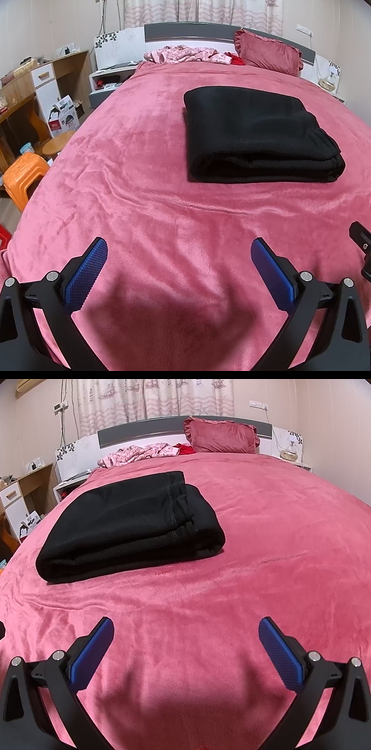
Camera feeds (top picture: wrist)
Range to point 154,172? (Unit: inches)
around 10.4 inches
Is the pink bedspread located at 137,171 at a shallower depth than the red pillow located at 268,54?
yes
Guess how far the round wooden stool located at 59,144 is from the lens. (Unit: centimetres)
around 80.6 centimetres
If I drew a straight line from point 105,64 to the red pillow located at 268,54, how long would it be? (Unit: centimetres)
around 162.5 centimetres
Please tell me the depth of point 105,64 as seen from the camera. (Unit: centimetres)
around 136.9 centimetres
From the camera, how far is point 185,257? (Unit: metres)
around 0.181 metres
